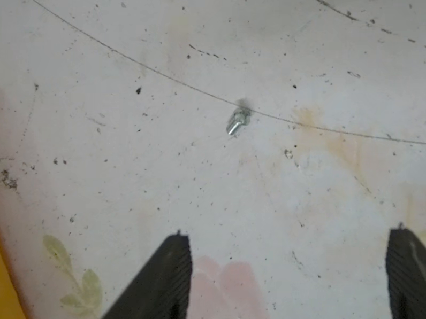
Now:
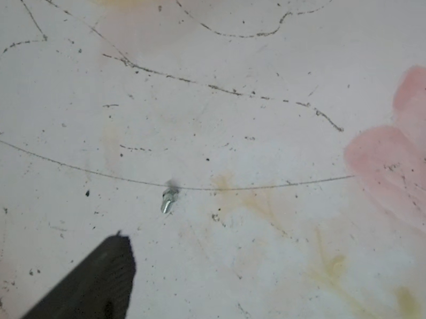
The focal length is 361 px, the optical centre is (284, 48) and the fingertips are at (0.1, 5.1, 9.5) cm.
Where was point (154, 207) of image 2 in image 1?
[217, 125]
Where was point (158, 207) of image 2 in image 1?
[222, 126]
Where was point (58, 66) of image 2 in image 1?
out of view
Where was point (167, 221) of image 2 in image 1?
[228, 144]
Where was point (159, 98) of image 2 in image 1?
[249, 0]
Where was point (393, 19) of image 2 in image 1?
out of view
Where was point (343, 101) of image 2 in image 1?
out of view
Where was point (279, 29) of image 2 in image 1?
out of view
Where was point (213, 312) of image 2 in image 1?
[261, 253]
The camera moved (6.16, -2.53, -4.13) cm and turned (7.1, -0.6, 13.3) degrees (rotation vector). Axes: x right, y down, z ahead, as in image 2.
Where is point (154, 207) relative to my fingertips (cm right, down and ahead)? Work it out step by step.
Same point in image 1: (217, 125)
Lens distortion: small
Without the rotation = (217, 125) rotated by (-7.1, 0.6, -13.3) degrees = (244, 186)
Parallax in x = 244 - 154 = 90 px
Pixels from centre = 244 - 284 = -40 px
Depth = (focal length · move right - pixels from centre · move ahead) / parallax = (361 · 6.16 - (-40) · (-4.13)) / 90 = (2223.76 - 165.2) / 90 = 2058.56 / 90 = 22.9 cm
Right of the camera ≈ -8.3 cm
Down from the camera ≈ 9.4 cm
From the fingertips = (right, down, depth) - fingertips = (-8.3, 9.4, 22.9) - (0.1, 5.1, 9.5) = (-8.4, 4.3, 13.4) cm
If I closed now, would that point be between the fingertips? no
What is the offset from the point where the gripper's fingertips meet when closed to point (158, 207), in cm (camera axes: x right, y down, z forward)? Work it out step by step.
Same point in image 1: (222, 126)
Lens distortion: small
Without the rotation = (222, 126) rotated by (-7.1, 0.6, -13.3) degrees = (249, 186)
Parallax in x = 249 - 158 = 91 px
Pixels from centre = 249 - 284 = -35 px
Depth = (focal length · move right - pixels from centre · move ahead) / parallax = (361 · 6.16 - (-35) · (-4.13)) / 91 = (2223.76 - 144.55) / 91 = 2079.21 / 91 = 22.8 cm
Right of the camera ≈ -8.1 cm
Down from the camera ≈ 9.4 cm
From the fingertips = (right, down, depth) - fingertips = (-8.1, 9.4, 22.8) - (0.1, 5.1, 9.5) = (-8.2, 4.3, 13.3) cm
If I closed now, would that point be between the fingertips? no
